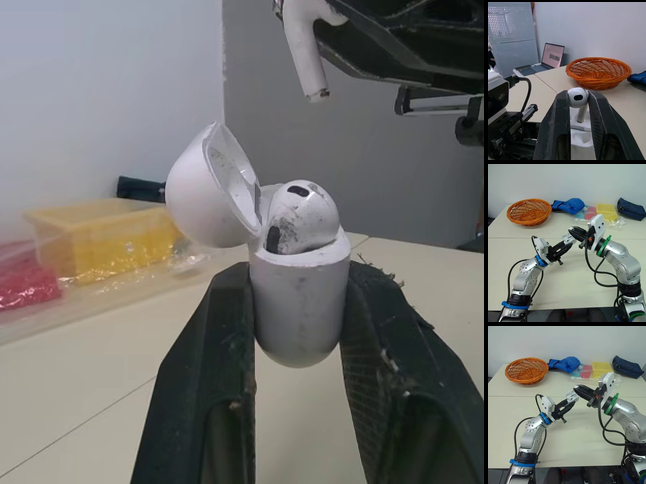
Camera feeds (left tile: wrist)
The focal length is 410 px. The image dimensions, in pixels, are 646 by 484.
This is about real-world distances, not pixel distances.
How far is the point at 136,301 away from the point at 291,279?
39.2 centimetres

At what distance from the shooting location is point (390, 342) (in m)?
0.06

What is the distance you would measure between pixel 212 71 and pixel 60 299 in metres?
0.64

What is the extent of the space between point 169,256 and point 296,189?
1.544 ft

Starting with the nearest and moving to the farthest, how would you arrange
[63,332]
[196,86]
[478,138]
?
[478,138], [63,332], [196,86]

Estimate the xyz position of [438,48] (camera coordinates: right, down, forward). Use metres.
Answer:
(0.036, -0.035, 0.071)

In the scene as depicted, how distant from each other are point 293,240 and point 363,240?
0.68m

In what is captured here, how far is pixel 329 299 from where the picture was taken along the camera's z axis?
2.98 inches

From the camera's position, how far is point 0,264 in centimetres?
45.0

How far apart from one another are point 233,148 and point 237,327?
0.04 metres

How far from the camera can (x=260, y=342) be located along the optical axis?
8.4cm

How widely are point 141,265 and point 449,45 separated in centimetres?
48.4

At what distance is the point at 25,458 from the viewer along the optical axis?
0.23 metres

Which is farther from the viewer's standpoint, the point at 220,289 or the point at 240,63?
the point at 240,63

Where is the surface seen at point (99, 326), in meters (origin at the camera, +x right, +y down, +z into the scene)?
(-0.131, 0.078, 0.384)

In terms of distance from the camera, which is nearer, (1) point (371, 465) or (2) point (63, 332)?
(1) point (371, 465)

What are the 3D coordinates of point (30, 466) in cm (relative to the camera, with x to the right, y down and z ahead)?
(-11.4, 12.1, 22.4)

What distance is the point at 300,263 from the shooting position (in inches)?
2.85

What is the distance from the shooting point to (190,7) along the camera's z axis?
818 millimetres

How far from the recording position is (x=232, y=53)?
34.75 inches

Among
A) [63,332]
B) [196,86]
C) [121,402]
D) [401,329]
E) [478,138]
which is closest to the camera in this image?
[401,329]

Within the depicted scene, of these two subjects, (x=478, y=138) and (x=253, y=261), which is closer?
(x=253, y=261)

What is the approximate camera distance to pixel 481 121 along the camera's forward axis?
111 millimetres
